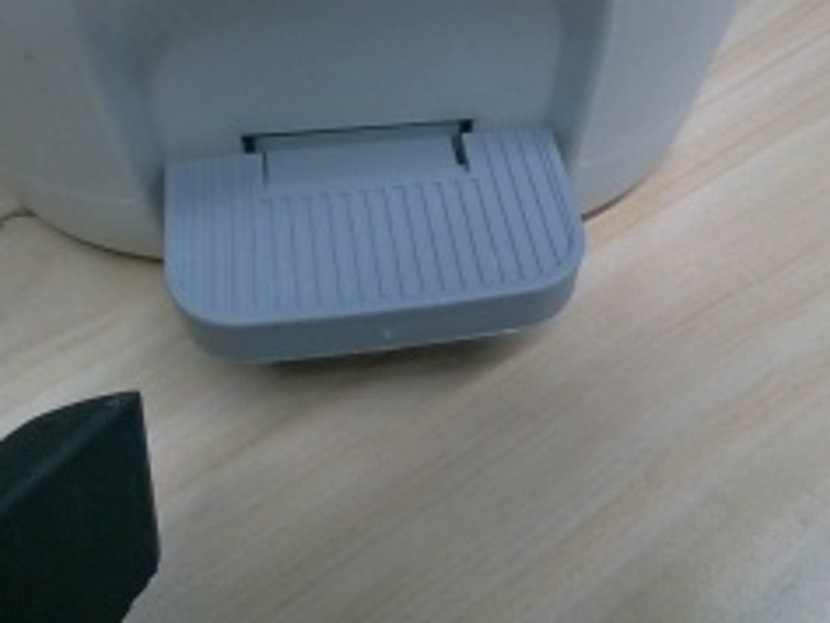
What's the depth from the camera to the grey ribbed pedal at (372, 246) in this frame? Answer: about 0.124 metres
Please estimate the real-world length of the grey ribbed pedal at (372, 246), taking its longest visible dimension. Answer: about 0.067 metres
